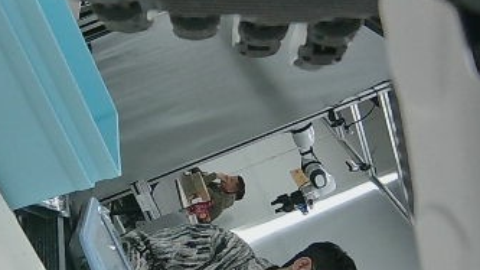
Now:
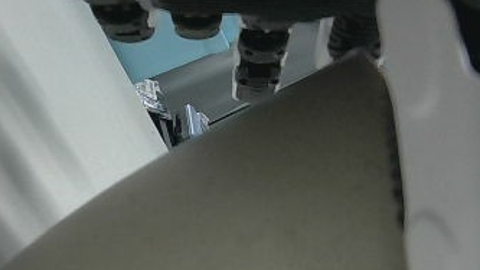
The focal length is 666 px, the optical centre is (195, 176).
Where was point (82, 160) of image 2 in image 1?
out of view
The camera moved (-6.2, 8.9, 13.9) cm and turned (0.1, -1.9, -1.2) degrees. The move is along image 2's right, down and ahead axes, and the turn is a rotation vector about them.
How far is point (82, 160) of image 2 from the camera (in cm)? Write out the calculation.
In image 1: out of view, so can't triangulate
Estimated depth: about 32.7 cm
